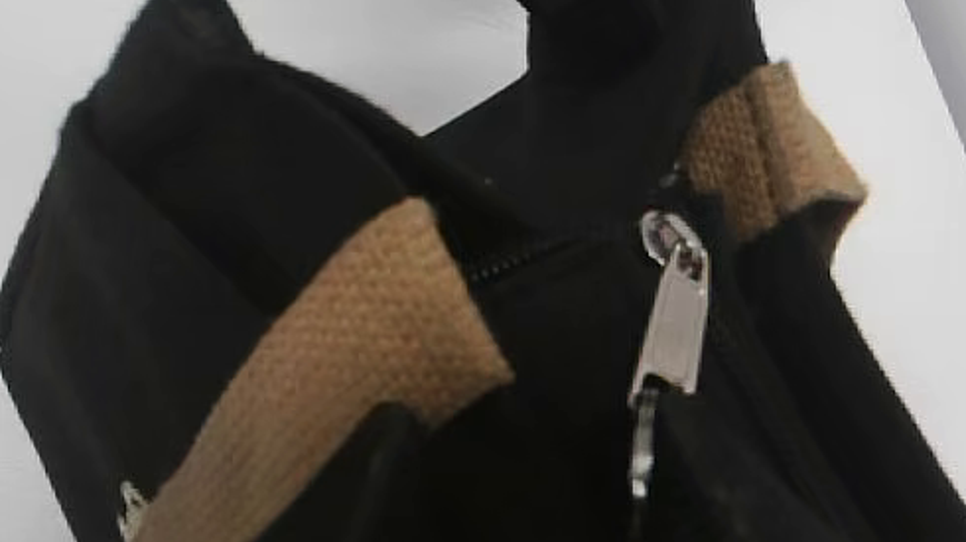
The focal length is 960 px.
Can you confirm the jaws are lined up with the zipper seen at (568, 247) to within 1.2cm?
No
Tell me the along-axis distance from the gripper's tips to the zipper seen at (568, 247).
1.0cm
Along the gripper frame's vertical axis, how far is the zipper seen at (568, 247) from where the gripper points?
2.8cm up
